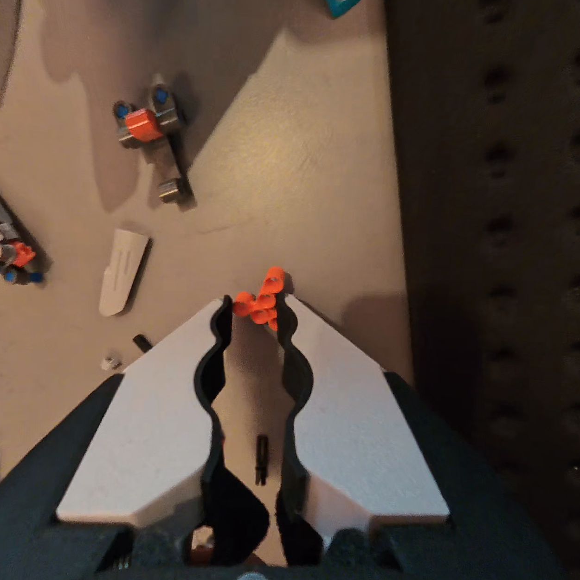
Between pixel x=535, y=42 and pixel x=161, y=30, the one more in the foreground is pixel x=535, y=42.
Relative to the camera, pixel x=523, y=163 sits at a depth of 0.130 metres.
Pixel x=347, y=111 appears at a camera distance of 0.153 metres.
Looking through the camera, pixel x=286, y=61 is about 0.153 metres away.
The range from the camera to pixel x=292, y=216 is 0.158 metres.
